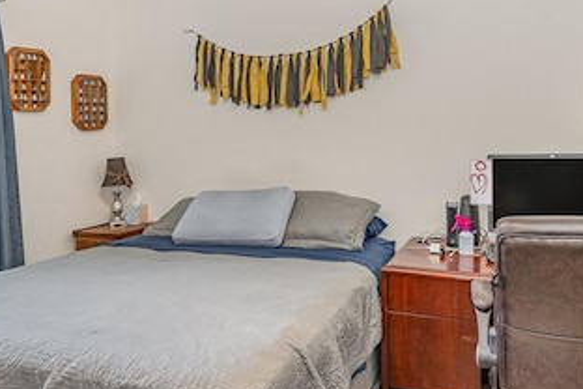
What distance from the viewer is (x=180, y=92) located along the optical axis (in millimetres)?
3641

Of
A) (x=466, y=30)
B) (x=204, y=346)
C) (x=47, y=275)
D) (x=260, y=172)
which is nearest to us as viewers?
(x=204, y=346)

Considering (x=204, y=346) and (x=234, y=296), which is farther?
(x=234, y=296)

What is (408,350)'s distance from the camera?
2374 millimetres

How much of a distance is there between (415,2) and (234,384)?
95.1 inches

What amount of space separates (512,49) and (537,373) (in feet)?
5.83

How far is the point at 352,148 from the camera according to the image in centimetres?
315

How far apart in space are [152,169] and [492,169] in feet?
8.01

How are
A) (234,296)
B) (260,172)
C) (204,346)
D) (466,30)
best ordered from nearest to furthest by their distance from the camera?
(204,346), (234,296), (466,30), (260,172)

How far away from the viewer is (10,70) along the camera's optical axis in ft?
10.0

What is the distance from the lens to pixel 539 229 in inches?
59.0

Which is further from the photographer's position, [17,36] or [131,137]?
[131,137]

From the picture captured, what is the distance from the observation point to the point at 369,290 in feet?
7.37

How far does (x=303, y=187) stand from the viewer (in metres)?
3.33

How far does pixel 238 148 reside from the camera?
11.5ft

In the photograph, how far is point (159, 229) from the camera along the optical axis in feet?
10.7

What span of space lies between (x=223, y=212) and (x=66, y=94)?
1480 millimetres

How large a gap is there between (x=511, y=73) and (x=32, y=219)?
304 cm

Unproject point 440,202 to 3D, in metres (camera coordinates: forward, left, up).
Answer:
(2.94, -0.87, -0.04)

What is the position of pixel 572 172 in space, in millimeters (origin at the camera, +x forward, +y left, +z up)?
(2311, -1317, 108)

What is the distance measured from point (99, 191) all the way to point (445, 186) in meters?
2.52

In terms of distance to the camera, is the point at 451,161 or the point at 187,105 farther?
the point at 187,105

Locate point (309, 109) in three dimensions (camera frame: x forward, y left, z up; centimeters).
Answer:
(325, -12, 57)
